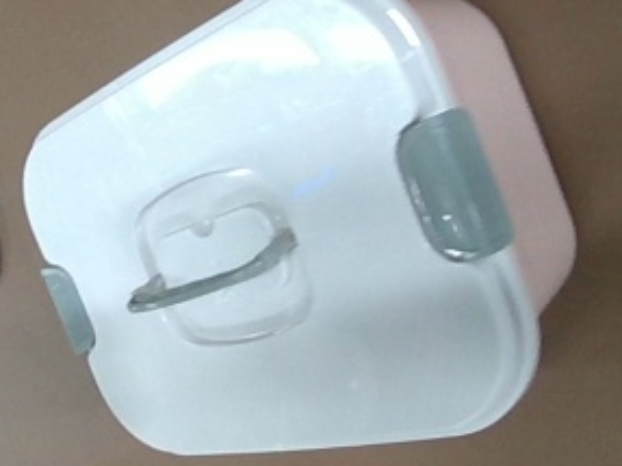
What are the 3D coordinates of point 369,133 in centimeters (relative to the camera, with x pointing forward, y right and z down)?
(38.9, 2.6, -4.6)

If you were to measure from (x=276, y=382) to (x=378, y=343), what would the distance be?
8.1 centimetres

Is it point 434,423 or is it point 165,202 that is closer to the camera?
point 434,423

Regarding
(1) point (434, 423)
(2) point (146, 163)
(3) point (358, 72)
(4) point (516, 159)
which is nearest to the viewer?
(3) point (358, 72)

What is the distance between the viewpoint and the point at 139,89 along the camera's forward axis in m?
0.47

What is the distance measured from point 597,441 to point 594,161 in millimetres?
182

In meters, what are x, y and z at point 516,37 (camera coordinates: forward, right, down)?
(0.495, 0.117, -0.112)

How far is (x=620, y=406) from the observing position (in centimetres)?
52.9

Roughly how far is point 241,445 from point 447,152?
24.6cm

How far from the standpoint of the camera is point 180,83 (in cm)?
44.7

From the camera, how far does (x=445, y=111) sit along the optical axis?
0.37 meters

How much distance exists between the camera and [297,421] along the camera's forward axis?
0.48m

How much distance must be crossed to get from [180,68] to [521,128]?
0.615 ft

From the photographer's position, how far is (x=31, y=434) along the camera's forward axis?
0.98 m

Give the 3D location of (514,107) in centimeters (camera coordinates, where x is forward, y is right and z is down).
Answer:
(47.2, 11.1, -6.9)

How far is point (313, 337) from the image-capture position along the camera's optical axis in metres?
0.45

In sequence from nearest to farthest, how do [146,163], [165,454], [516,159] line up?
[516,159] < [146,163] < [165,454]

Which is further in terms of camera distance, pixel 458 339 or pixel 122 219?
pixel 122 219

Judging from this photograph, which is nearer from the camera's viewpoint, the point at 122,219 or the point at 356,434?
the point at 356,434

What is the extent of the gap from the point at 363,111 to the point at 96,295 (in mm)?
252

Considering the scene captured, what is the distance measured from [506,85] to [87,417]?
2.038ft

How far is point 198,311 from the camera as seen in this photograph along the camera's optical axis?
1.642 feet

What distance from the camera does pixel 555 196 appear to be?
0.48 meters
